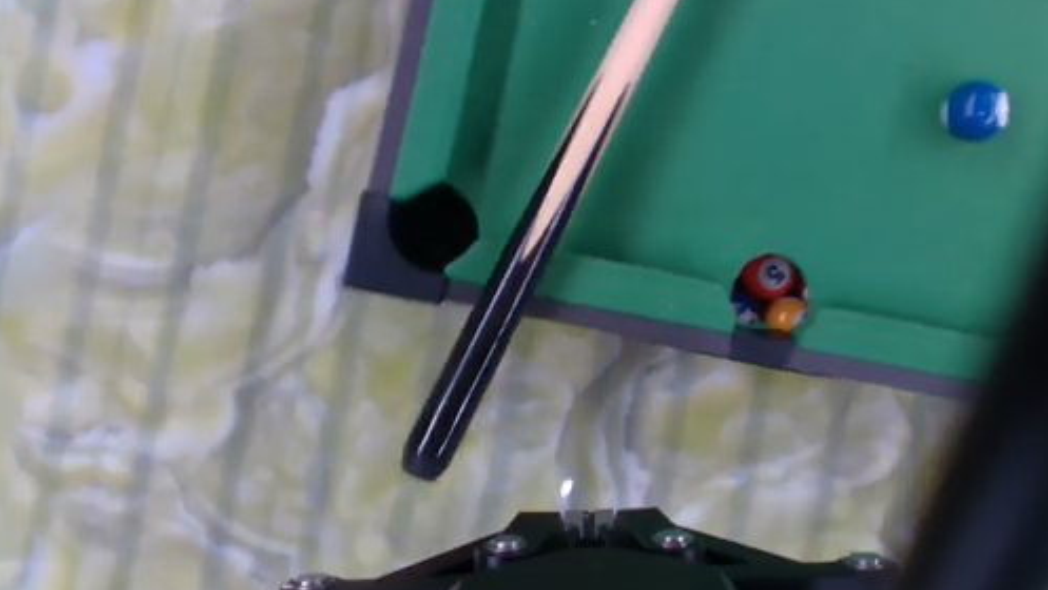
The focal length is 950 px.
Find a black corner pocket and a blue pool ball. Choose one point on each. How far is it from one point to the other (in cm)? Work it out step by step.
Black corner pocket: at (431, 218), depth ≈ 39.2 cm
Blue pool ball: at (975, 112), depth ≈ 39.1 cm
Offset in the image plane ≈ 22.7 cm
Depth offset = 39.2 − 39.1 = 0.1 cm
Total distance = √(offset in the image plane² + depth offset²) = √(22.7² + 0.1²) = 22.7 cm
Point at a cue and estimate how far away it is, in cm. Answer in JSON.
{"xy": [488, 331], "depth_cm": 36.6}
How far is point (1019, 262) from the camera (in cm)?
41.9
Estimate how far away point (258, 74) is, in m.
0.44
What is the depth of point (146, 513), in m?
0.44
